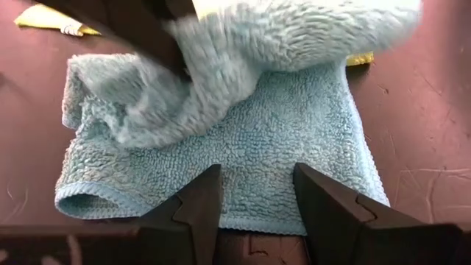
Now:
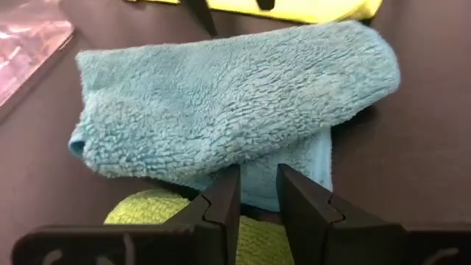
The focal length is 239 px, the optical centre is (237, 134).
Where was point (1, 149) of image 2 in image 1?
out of view
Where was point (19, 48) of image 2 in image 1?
out of view
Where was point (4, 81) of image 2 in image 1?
out of view
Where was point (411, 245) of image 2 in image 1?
on the gripper
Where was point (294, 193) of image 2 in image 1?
on the gripper
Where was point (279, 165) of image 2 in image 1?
on the gripper
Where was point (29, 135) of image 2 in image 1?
out of view
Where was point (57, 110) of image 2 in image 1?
out of view
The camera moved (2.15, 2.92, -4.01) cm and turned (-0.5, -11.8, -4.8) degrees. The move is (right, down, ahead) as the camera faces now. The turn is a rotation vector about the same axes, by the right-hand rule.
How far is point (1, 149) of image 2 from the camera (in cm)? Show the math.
Match in image 1: out of view, so can't triangulate
Depth by eye: about 16.3 cm
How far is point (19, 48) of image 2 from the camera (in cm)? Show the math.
Match in image 1: out of view, so can't triangulate
Depth by eye: about 23.9 cm
